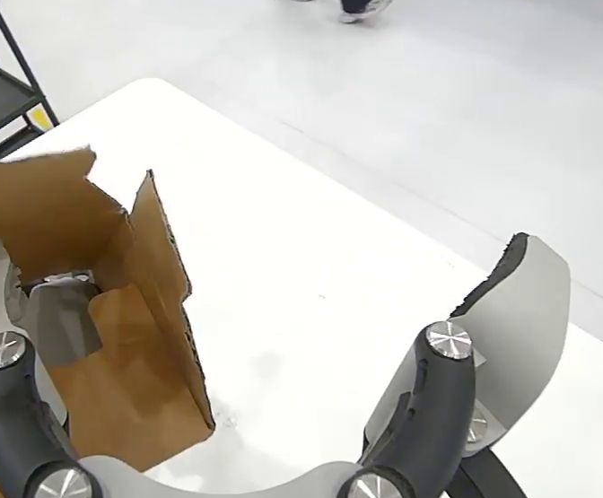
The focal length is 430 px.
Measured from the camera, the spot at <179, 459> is 41 cm away.
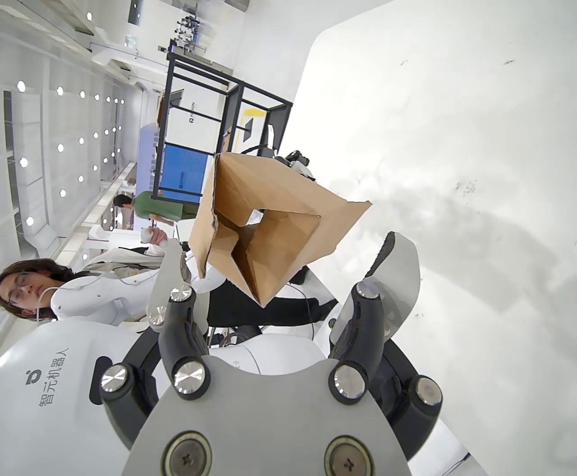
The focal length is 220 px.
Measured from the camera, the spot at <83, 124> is 455 cm away.
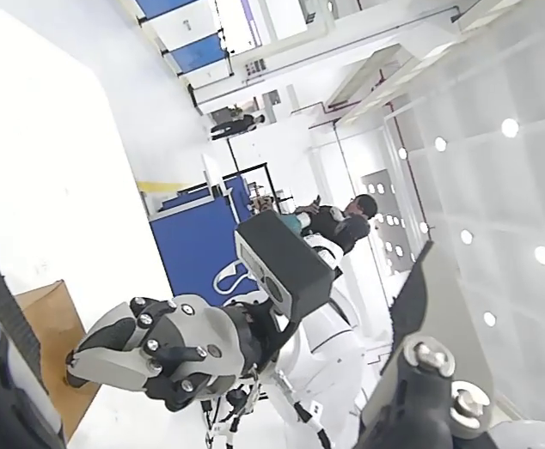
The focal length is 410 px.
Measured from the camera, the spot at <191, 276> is 134 cm away.
